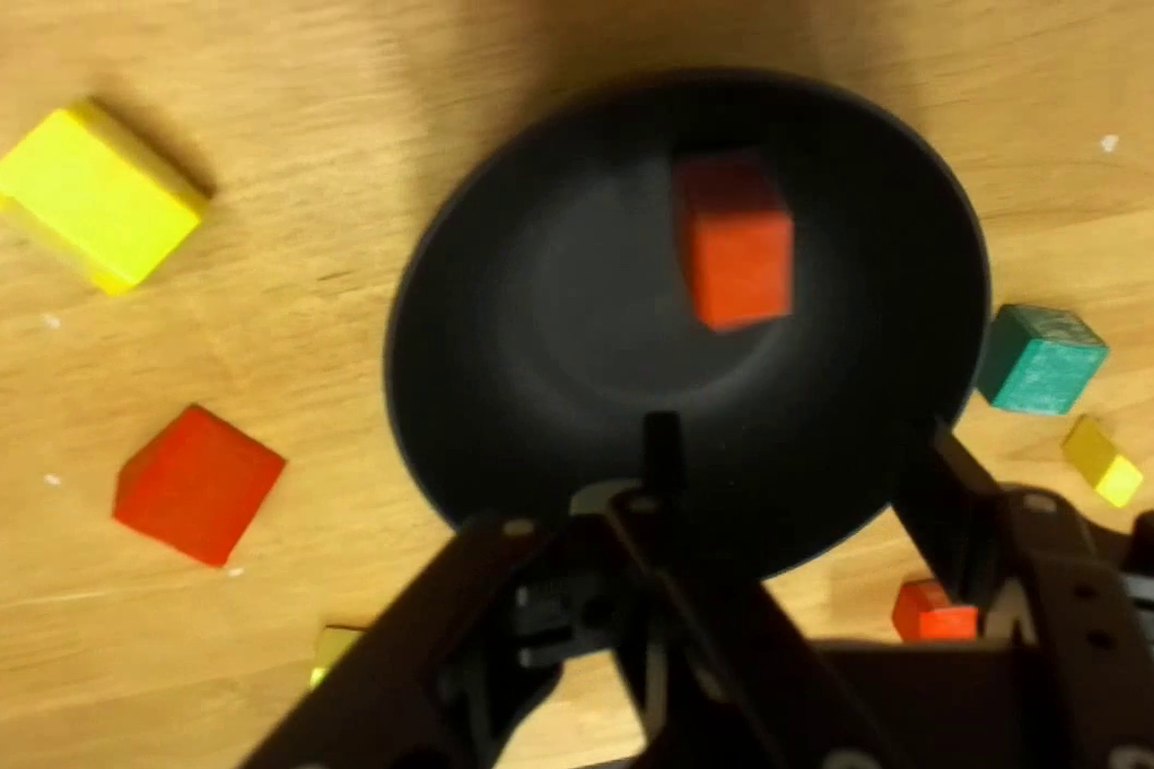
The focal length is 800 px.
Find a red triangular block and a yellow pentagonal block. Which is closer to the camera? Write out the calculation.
Red triangular block: at (198, 484), depth ≈ 28.2 cm
Yellow pentagonal block: at (93, 197), depth ≈ 20.8 cm
Depths: 20.8 < 28.2
Answer: yellow pentagonal block
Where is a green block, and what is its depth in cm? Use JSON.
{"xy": [1044, 361], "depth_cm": 29.3}
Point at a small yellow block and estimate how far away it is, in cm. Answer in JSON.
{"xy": [1103, 462], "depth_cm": 33.4}
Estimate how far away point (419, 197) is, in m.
0.25
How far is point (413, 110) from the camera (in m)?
0.24
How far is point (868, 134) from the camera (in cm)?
20.0
